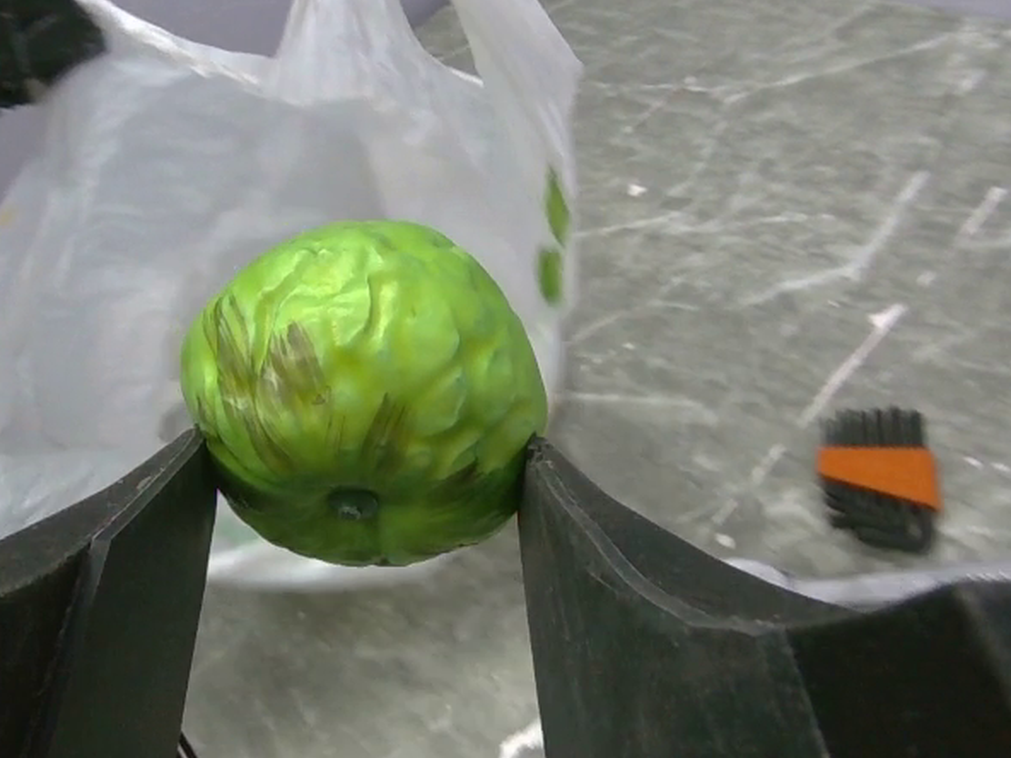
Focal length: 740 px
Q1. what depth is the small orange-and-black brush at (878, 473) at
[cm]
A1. 34.5 cm

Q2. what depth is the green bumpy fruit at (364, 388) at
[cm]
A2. 12.1 cm

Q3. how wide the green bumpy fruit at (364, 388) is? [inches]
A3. 2.4 in

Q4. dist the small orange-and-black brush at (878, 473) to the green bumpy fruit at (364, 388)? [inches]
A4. 12.8 in

